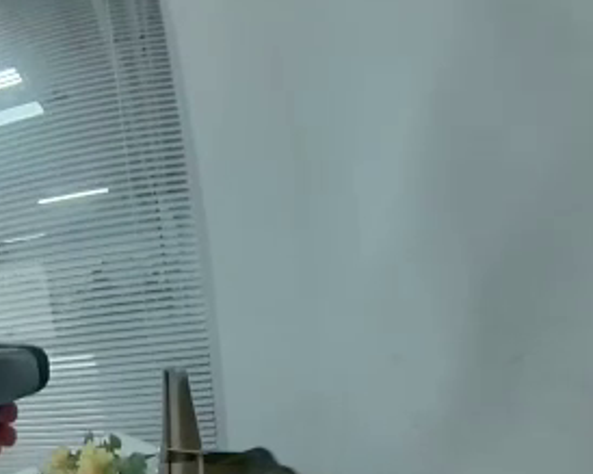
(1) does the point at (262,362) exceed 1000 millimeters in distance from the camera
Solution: No.
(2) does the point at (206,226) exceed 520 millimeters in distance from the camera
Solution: Yes.
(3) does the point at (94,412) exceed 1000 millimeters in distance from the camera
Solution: No.
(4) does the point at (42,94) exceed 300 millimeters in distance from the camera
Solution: Yes.
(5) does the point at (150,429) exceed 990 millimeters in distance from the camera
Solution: No.
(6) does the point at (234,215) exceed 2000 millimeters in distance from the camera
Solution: No.
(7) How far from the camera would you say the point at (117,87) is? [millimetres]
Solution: 787 millimeters.
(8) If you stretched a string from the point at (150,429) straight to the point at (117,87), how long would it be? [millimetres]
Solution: 939 millimeters.
